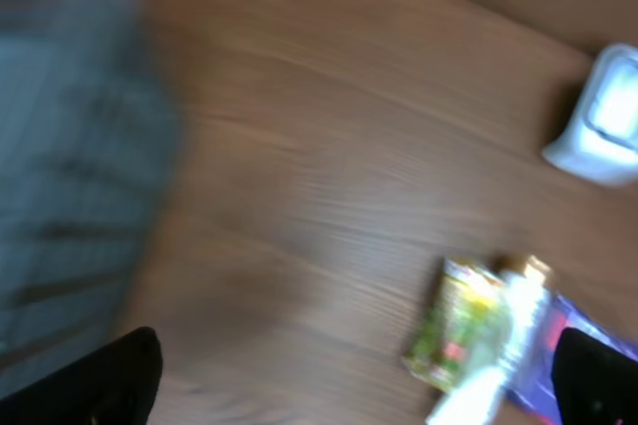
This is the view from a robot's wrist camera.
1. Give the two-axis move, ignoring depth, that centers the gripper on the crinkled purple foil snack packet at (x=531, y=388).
Right by 19.0 cm; down by 26.9 cm.
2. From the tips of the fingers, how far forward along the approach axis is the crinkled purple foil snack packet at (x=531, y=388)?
Approximately 20.8 cm.
